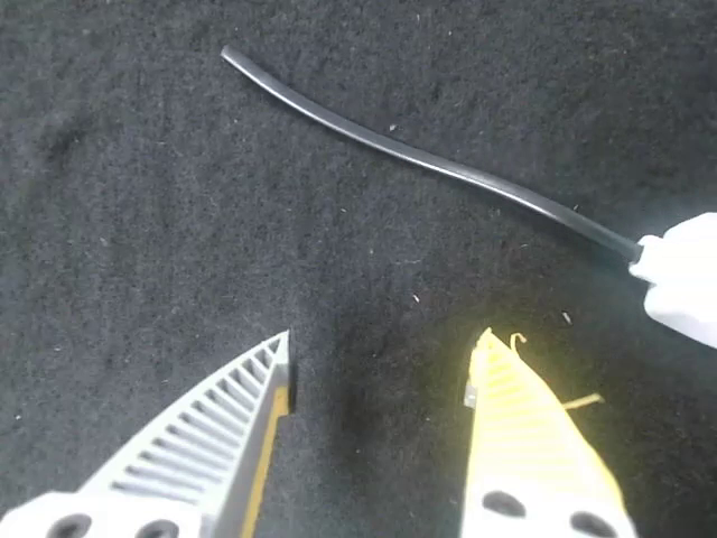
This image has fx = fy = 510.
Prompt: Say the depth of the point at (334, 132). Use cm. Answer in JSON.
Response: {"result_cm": 15.4}

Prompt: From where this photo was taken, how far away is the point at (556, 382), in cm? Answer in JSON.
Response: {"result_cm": 14.0}

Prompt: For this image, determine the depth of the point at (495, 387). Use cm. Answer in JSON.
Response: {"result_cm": 10.3}

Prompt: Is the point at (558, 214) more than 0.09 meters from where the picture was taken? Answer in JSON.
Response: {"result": true}

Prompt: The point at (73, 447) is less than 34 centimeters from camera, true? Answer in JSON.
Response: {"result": true}

